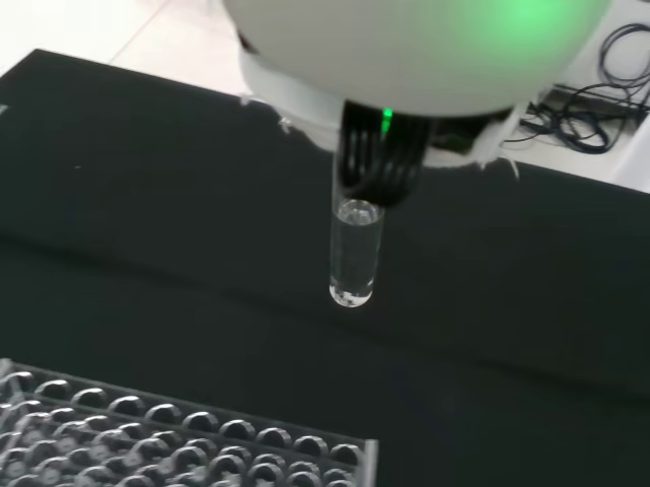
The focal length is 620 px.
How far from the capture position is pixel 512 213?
0.714 metres

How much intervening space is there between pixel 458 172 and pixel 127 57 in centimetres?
48.0

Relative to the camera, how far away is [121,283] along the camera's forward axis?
0.555 m

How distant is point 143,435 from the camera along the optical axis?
431 mm

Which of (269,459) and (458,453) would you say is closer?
(269,459)

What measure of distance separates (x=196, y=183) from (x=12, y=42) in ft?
1.302

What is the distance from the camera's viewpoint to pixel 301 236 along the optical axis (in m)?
0.634

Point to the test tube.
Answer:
(354, 254)

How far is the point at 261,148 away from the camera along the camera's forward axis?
0.732m

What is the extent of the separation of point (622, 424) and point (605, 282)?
174 mm

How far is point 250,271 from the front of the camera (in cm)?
58.9

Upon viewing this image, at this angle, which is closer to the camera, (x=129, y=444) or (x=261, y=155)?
(x=129, y=444)

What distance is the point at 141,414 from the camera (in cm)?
42.7

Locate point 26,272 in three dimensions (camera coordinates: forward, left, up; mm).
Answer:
(547, 263, -24)

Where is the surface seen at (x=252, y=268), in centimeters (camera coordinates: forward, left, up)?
(59.3, 7.2, -2.3)

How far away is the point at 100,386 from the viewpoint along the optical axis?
0.408 meters

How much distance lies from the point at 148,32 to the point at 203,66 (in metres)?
0.117

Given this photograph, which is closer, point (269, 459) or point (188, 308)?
point (269, 459)
